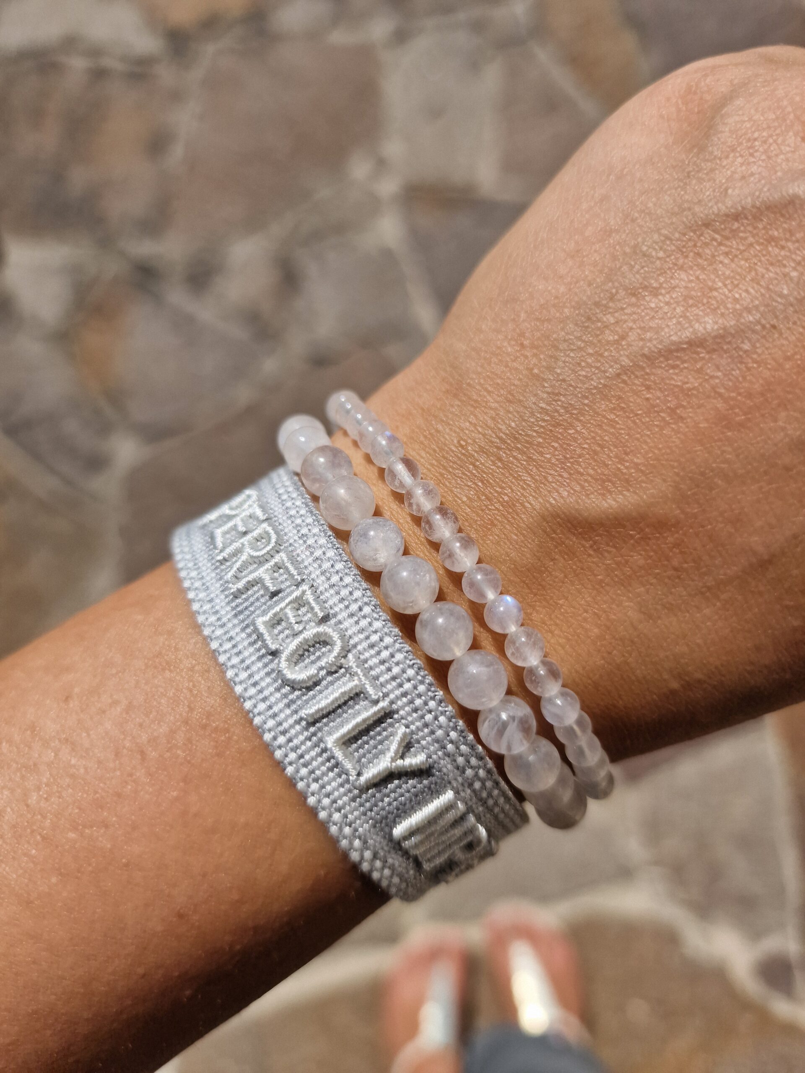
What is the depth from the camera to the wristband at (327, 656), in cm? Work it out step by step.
Edge pixels: (215, 508), (464, 872)
Real size parallel to the image plane ≈ 6.3 cm
Size in the image = sqrt((464 - 215)^2 + (872 - 508)^2) = 441 px
Focal length ≈ 710 px
Distance = focal length * real size / size in the image = 710 * 6.3 / 441 = 10.1 cm
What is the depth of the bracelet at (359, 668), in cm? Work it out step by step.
Edge pixels: (212, 511), (460, 872)
Real size parallel to the image plane ≈ 6.2 cm
Size in the image = sqrt((460 - 212)^2 + (872 - 511)^2) = 438 px
Distance = focal length * real size / size in the image = 710 * 6.2 / 438 = 10.1 cm
